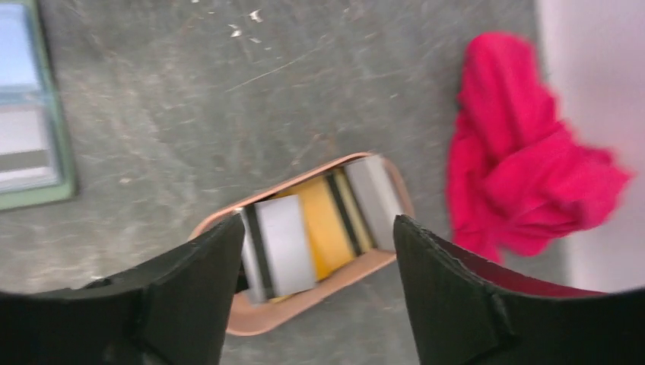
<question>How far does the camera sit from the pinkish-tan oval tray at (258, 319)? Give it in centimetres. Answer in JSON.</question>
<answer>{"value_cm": 27.2}</answer>
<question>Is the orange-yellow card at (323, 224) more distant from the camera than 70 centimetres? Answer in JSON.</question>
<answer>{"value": false}</answer>
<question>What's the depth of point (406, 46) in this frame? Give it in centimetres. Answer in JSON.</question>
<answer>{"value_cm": 34.8}</answer>
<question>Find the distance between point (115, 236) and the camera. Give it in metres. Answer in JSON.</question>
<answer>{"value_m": 0.264}</answer>
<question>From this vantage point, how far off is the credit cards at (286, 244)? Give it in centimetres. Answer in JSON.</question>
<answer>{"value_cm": 28.8}</answer>
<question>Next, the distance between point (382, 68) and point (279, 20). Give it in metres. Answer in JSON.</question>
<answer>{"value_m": 0.113}</answer>
